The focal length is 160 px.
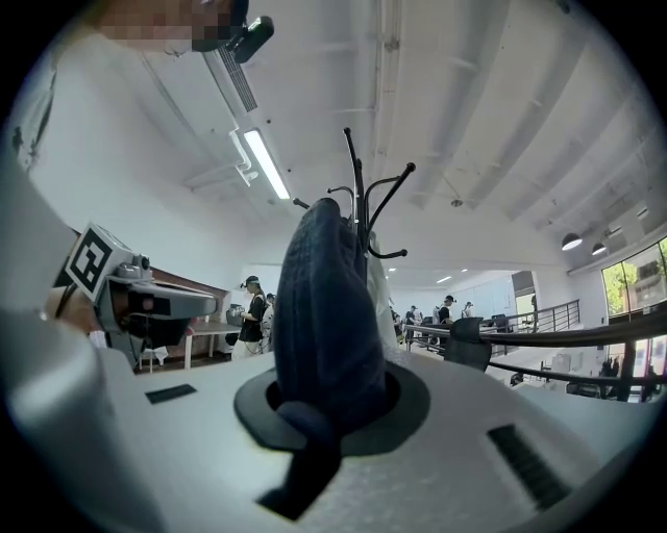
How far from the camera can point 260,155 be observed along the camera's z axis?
164.3cm

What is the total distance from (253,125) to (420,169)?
2762mm

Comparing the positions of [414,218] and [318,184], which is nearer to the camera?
[318,184]

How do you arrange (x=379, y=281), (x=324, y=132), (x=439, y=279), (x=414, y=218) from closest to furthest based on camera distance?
1. (x=379, y=281)
2. (x=324, y=132)
3. (x=414, y=218)
4. (x=439, y=279)

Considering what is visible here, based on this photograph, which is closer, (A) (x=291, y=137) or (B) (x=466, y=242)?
(A) (x=291, y=137)

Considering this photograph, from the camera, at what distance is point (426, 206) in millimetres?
3200

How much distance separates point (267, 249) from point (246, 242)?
0.617 metres

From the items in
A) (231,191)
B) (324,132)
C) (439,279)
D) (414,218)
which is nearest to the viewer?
(324,132)

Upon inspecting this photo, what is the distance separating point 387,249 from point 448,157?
2.167 meters

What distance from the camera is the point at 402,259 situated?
11.003ft

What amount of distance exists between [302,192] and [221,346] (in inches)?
153.31

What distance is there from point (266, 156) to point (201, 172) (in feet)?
5.195

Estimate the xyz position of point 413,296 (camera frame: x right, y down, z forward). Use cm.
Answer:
(249.7, 108.7, 464.6)

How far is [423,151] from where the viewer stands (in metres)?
2.010

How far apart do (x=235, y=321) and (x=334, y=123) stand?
4.155m

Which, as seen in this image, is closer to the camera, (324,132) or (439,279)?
(324,132)

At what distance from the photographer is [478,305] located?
12.365 feet

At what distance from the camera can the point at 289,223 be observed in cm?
371.1

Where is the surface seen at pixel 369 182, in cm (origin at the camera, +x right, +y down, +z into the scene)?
(65.2, -150.3, 274.4)

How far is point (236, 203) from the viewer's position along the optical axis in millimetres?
3016

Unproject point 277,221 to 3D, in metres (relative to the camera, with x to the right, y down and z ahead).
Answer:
(-1.431, -1.029, 3.739)

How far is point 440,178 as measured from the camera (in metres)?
2.429

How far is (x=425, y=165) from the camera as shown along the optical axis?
2239 millimetres
